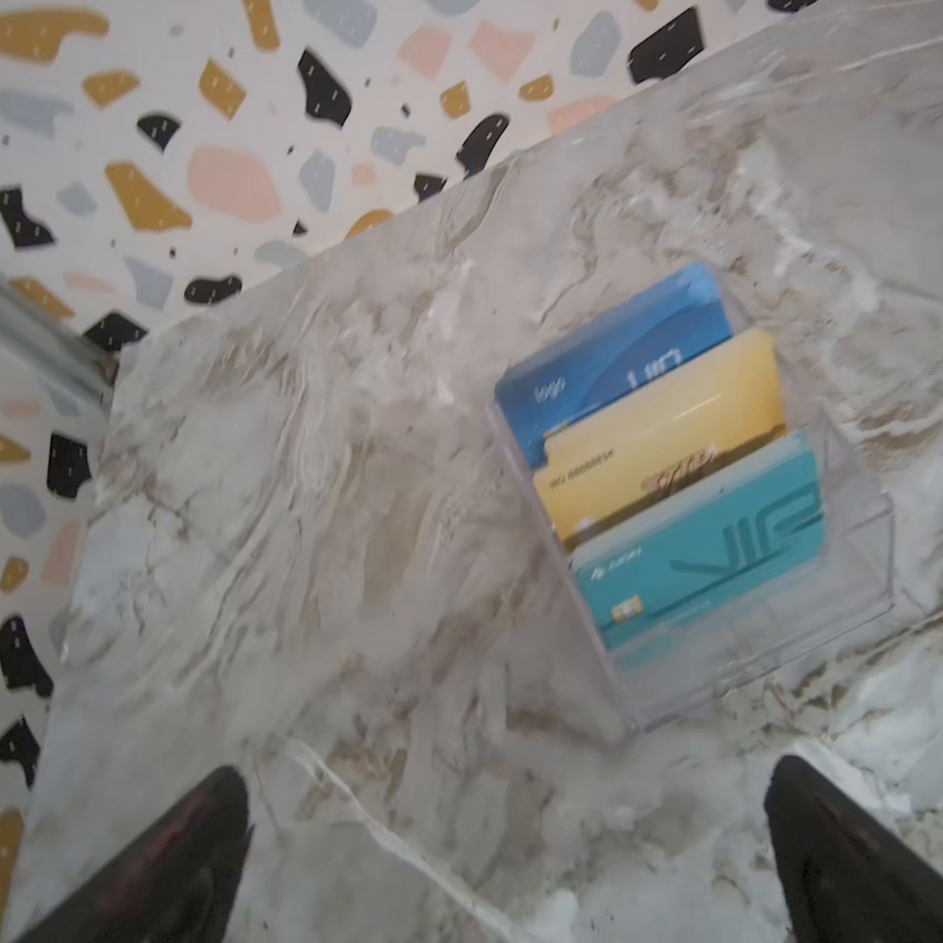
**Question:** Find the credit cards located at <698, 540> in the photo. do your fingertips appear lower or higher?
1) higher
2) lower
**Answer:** 2

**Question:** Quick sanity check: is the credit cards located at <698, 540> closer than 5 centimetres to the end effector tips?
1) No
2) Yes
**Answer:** 1

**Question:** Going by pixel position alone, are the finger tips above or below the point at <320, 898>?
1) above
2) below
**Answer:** 1

